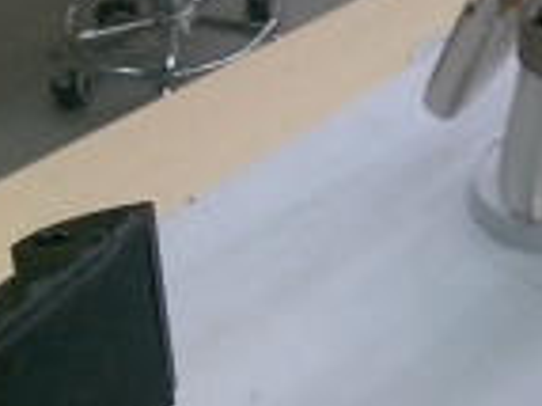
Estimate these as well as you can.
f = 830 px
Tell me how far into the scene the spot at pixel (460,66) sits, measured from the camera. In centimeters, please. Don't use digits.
Twenty-six centimetres.
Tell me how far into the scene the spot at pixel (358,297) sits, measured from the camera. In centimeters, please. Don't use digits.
Thirty-two centimetres.
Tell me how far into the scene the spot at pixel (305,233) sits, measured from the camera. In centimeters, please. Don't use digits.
Thirty-four centimetres.
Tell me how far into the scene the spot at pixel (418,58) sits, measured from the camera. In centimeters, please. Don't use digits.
Forty-four centimetres.
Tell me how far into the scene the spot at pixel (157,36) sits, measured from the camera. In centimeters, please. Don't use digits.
One hundred forty centimetres.
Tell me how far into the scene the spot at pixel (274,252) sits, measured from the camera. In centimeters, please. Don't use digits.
Thirty-four centimetres.
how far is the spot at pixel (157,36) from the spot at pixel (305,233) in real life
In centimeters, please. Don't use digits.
One hundred eleven centimetres.
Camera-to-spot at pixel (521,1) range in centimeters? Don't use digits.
Twenty-five centimetres.
